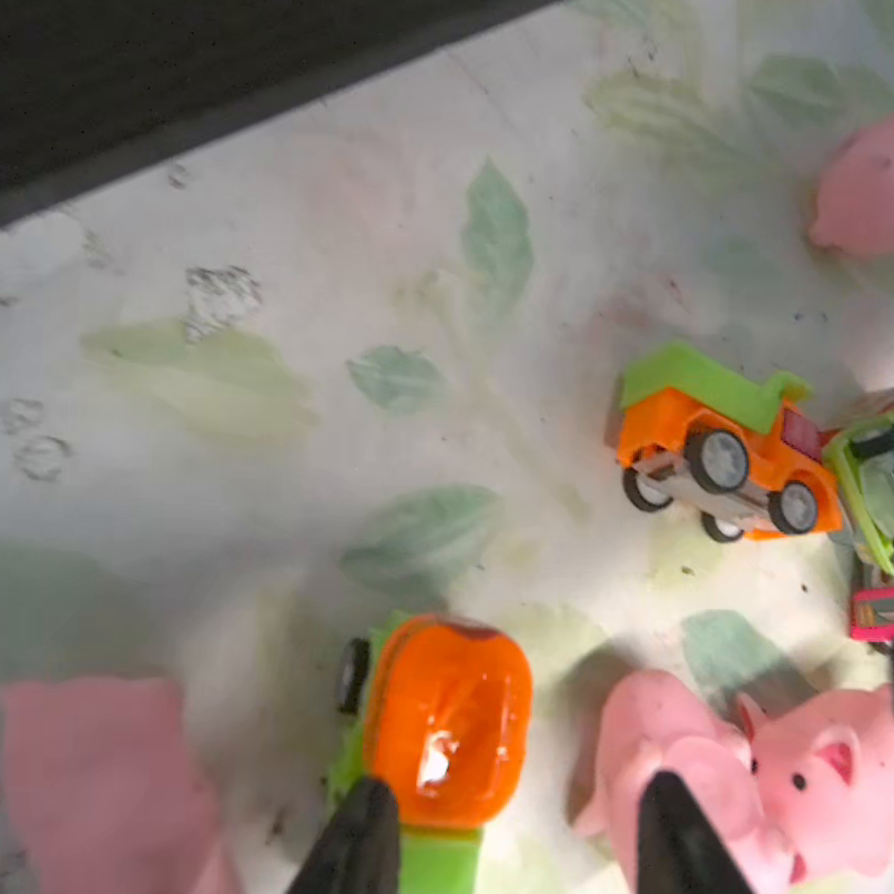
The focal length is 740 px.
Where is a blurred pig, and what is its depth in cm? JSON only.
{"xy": [113, 824], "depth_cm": 10.8}
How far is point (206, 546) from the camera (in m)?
0.14
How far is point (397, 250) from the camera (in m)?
0.16
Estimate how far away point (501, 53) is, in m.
0.18
